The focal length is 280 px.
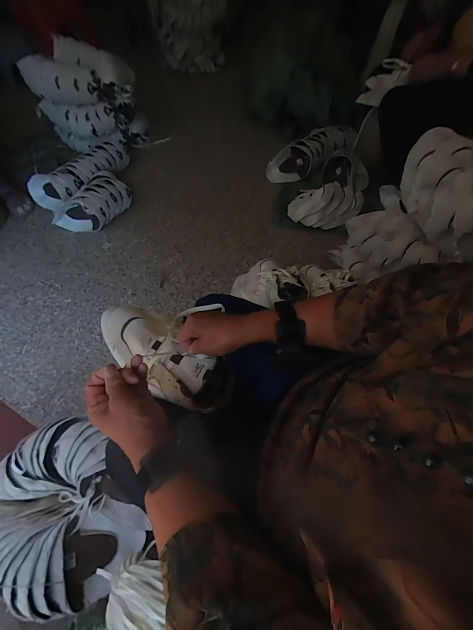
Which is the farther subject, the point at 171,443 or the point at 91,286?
the point at 91,286

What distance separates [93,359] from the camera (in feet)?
2.974

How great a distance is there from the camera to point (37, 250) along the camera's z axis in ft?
3.801

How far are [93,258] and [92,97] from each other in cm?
78.7

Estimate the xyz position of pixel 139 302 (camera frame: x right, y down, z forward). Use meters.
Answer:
(-0.365, -0.047, 1.045)

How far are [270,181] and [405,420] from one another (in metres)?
1.376

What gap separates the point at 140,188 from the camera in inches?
54.16

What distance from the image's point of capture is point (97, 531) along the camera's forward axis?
2.055ft

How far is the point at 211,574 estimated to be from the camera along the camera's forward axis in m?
0.228

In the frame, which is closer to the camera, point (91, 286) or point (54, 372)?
point (54, 372)

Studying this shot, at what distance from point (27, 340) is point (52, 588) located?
69.4cm

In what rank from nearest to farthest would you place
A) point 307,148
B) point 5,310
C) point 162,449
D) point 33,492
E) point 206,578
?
point 206,578 → point 162,449 → point 33,492 → point 5,310 → point 307,148

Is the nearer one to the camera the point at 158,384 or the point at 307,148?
the point at 158,384

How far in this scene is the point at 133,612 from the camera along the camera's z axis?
0.467m

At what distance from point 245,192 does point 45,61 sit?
1.048 meters

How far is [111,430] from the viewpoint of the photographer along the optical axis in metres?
0.320

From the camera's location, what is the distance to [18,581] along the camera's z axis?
21.61 inches

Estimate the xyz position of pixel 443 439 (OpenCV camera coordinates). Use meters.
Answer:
(0.148, 0.089, 0.200)

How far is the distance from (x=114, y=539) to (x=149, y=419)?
52.3 cm

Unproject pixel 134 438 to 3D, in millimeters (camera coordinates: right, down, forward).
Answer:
(-114, 138, 311)

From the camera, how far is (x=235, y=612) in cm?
20.6

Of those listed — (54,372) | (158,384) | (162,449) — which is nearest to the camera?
(162,449)

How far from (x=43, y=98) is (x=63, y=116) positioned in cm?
11.2
